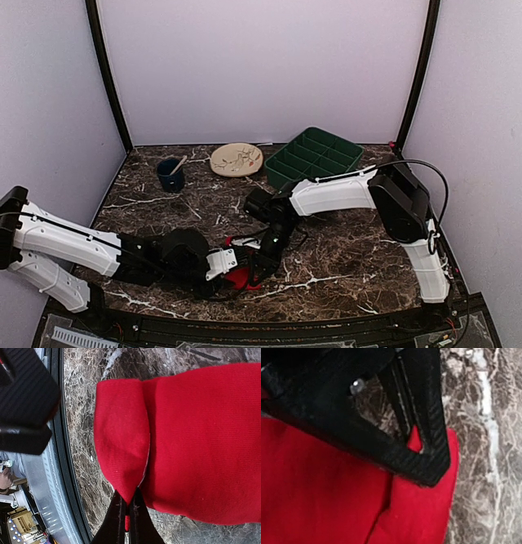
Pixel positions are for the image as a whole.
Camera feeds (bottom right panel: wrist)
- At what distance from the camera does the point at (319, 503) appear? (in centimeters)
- 15.4cm from the camera.
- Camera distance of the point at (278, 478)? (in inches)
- It's roughly 6.4in from the lens.
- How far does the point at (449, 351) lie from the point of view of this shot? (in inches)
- 6.7in or so.
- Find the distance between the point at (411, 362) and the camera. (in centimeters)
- The point at (411, 362) sits about 11.2cm away.
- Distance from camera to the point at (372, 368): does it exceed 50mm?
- Yes
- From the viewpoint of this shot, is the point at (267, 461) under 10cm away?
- No
